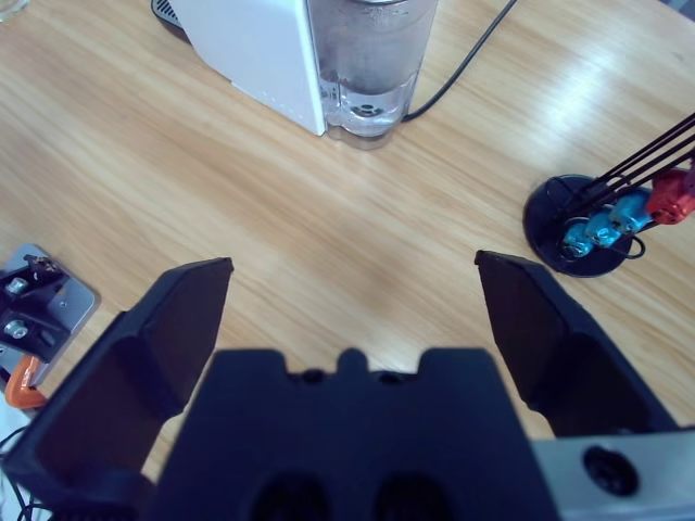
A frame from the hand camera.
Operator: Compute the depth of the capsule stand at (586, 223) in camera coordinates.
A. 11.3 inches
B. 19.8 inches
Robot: A.
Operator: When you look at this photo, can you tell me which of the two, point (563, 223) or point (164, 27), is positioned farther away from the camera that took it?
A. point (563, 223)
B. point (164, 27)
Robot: B.
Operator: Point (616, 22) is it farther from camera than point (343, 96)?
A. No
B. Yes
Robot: B.
